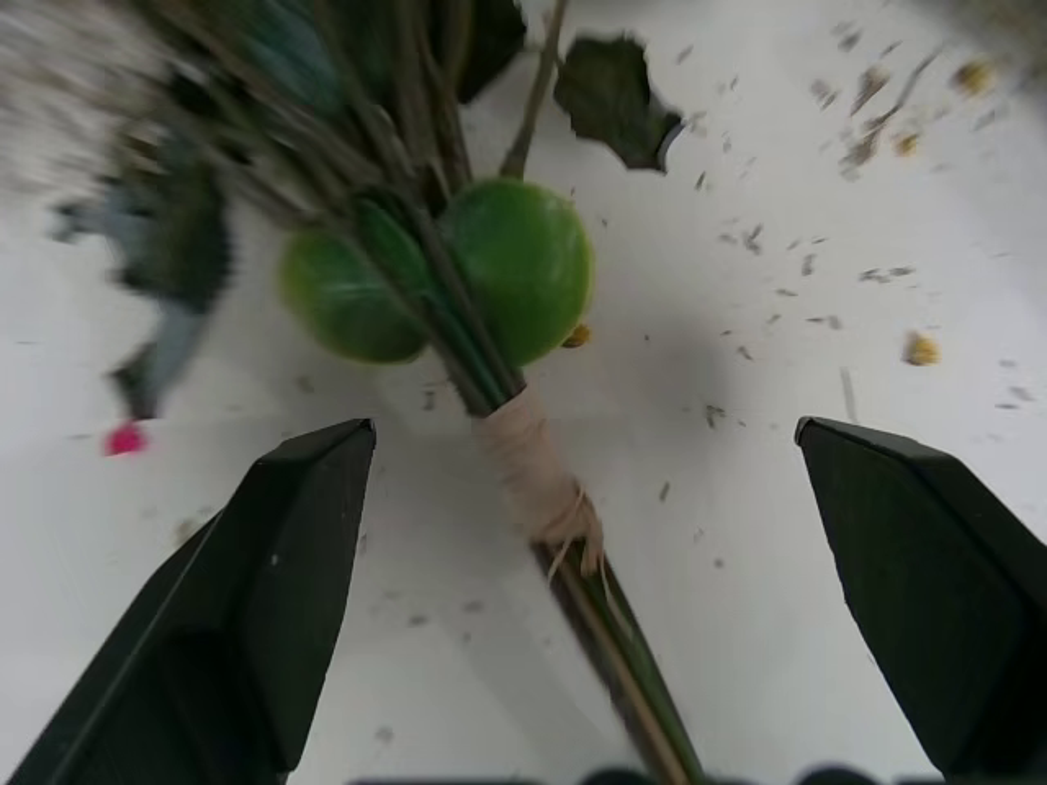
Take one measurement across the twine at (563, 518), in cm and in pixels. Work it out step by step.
Real size ≈ 1.3 cm
Endpoints: (528, 536), (593, 504)
Apparent size = √((593 - 528)² + (536 - 504)²) = 72 px
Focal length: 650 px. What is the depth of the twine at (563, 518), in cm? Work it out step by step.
Distance = focal length × real size / apparent size = 650 × 1.3 / 72 = 11.7 cm
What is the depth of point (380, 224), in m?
0.11
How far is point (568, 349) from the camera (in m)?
0.13
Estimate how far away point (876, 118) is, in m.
0.14
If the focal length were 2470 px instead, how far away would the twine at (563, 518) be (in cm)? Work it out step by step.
Distance = focal length × real size / apparent size = 2470 × 1.3 / 72 = 44.6 cm
